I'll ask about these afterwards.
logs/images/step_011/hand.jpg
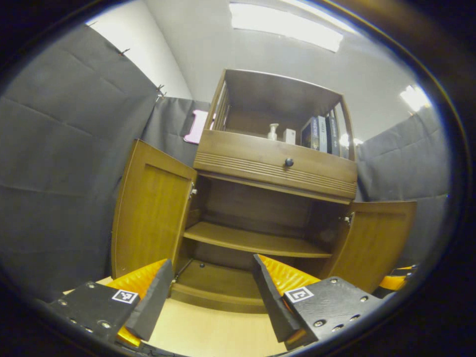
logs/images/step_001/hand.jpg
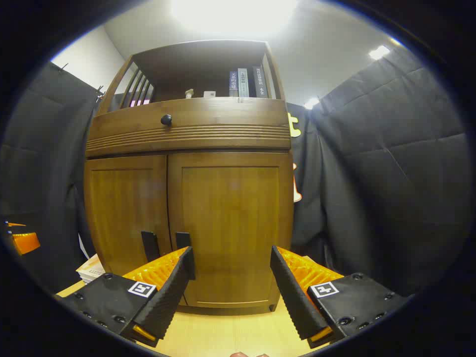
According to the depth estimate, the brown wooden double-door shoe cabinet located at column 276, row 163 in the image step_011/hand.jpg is 0.498 m from the camera.
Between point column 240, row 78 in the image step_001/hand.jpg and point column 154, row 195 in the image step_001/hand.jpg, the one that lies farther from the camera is point column 240, row 78 in the image step_001/hand.jpg.
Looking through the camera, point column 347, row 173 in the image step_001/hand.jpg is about 0.824 m away.
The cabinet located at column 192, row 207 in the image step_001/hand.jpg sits 0.317 m from the camera.
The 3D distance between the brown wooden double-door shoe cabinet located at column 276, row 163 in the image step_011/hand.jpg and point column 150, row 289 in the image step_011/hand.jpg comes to 0.484 m.
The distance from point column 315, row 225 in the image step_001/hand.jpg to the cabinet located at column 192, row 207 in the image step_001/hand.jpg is 0.940 m.
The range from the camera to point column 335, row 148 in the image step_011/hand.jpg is 0.630 m.
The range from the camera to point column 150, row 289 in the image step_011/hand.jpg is 0.070 m.
